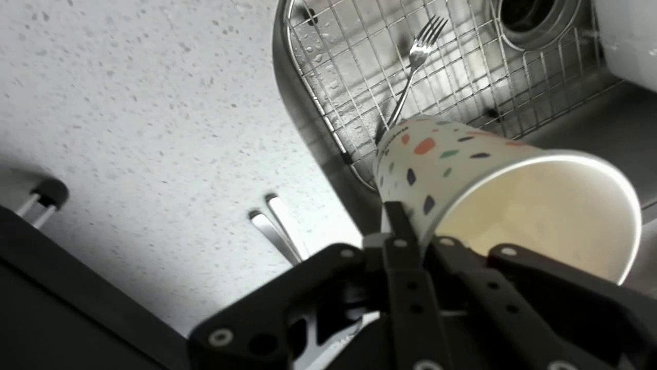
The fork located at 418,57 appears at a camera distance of 49.6 centimeters.
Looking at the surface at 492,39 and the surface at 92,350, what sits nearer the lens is the surface at 92,350.
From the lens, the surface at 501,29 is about 51.6 centimeters away.
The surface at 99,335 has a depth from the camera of 22.5 centimeters.
